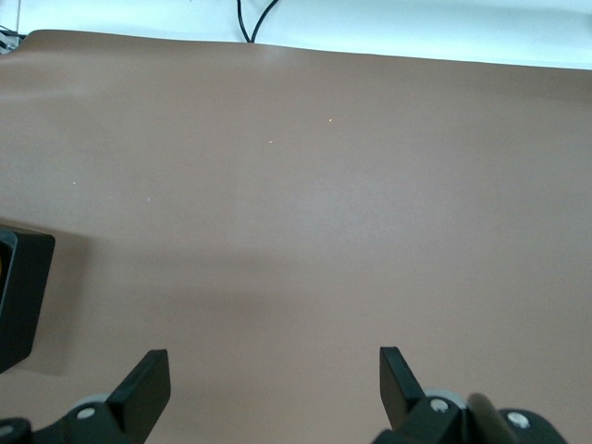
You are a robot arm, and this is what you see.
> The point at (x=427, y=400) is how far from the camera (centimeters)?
Roughly 11.0cm from the viewpoint.
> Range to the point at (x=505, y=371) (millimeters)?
Roughly 632mm from the viewpoint.
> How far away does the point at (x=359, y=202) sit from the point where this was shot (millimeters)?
Its depth is about 637mm.
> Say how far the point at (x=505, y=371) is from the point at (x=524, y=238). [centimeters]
Looks like 24.0cm.
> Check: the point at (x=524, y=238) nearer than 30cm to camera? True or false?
False
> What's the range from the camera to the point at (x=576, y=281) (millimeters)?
Somewhere near 635mm.
